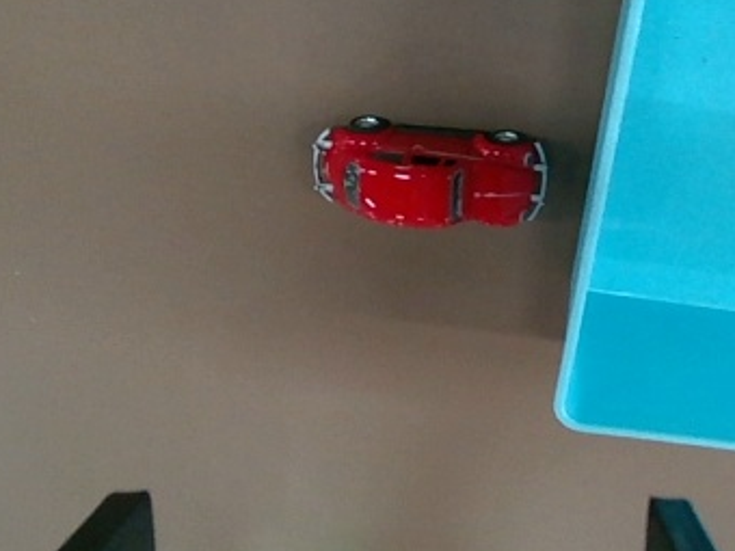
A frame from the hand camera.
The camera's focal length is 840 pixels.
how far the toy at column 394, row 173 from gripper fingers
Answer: 9.5 in.
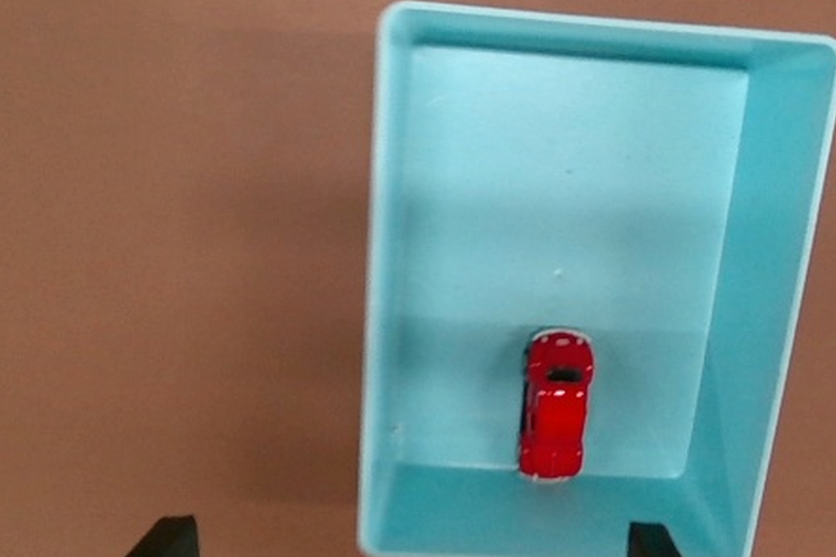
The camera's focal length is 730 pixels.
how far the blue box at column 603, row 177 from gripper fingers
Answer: 14.1 in.
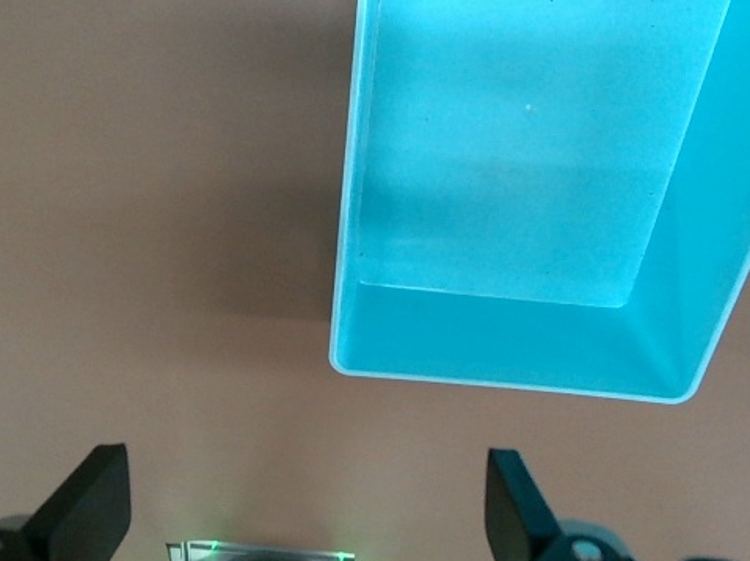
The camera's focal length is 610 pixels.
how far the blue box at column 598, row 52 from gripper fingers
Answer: 13.4 in.
